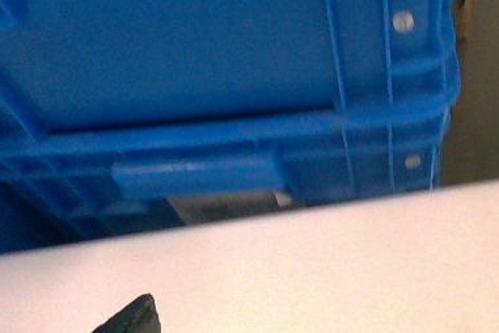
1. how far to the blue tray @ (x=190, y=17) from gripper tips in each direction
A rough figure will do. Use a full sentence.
Using the gripper's own axes, the move from the fingertips to the blue tray @ (x=190, y=17) is 3 in to the left, 1 in up and 7 in forward.
